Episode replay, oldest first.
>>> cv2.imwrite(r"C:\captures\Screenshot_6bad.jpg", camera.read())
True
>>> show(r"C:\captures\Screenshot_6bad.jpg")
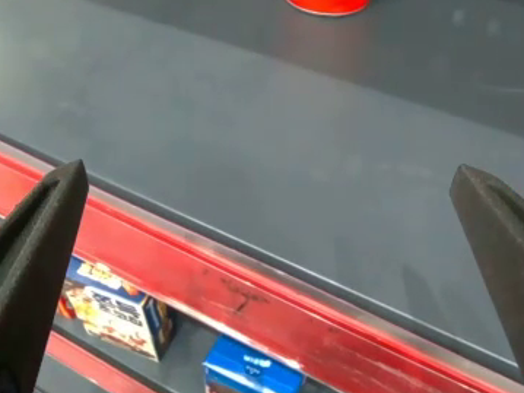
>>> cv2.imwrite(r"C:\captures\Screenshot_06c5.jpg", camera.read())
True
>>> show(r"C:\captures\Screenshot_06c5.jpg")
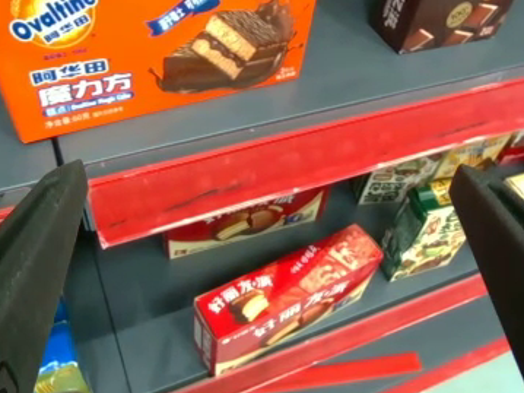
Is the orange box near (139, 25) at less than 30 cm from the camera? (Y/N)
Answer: Y.
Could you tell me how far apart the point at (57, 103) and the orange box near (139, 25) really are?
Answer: 5.7 cm.
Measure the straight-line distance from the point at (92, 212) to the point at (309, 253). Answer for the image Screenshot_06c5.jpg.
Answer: 35.1 cm.
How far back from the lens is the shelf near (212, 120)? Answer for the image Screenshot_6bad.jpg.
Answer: 27.7 cm.
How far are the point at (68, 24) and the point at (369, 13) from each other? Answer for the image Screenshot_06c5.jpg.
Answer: 23.0 cm.
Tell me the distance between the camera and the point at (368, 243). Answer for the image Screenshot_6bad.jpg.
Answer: 23.4 cm.
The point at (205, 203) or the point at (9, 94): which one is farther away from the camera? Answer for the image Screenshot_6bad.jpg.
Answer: The point at (9, 94).
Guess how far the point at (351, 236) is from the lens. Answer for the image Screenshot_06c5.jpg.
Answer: 58.5 cm.
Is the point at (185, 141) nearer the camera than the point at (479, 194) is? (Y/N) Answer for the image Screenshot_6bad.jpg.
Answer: N.
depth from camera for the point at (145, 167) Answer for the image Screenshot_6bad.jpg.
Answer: 25.4 cm.
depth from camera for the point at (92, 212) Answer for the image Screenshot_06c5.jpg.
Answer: 24.8 cm.
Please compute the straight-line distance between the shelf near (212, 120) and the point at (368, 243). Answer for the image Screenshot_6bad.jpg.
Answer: 11.3 cm.
